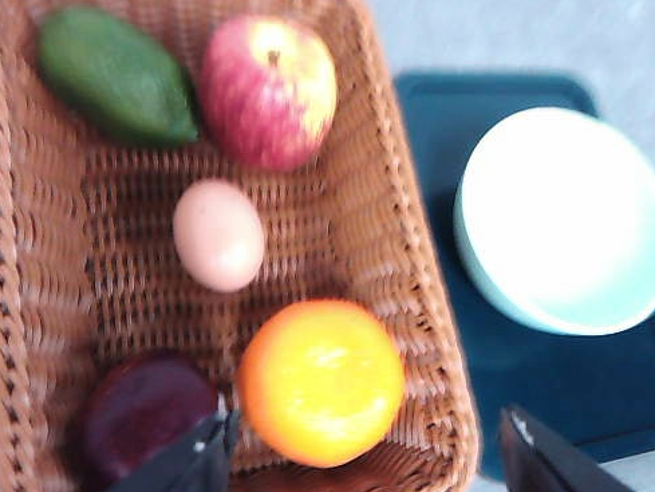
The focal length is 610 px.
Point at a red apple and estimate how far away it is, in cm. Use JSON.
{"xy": [268, 90], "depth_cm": 29.1}
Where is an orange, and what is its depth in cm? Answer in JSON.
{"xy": [322, 369], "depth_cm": 26.9}
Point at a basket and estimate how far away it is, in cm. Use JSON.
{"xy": [90, 288], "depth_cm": 30.4}
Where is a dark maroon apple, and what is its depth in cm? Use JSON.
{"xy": [152, 398], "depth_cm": 24.5}
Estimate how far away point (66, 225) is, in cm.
29.8
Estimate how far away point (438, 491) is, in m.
0.276
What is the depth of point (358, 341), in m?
0.278
